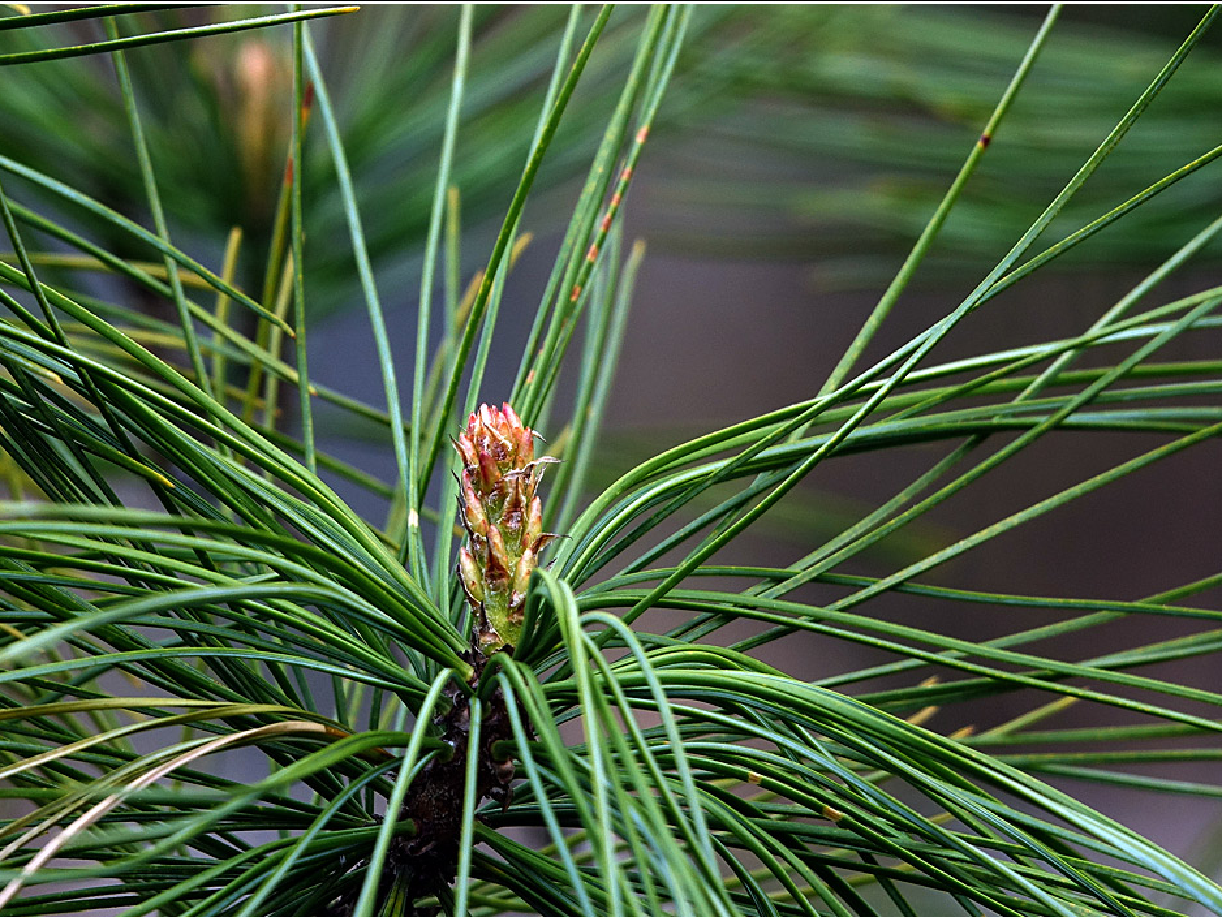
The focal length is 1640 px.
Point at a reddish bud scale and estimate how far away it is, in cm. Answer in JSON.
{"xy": [499, 522], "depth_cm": 20.8}
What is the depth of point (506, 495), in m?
0.21
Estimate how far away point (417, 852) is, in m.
0.21
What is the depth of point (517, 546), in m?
0.21
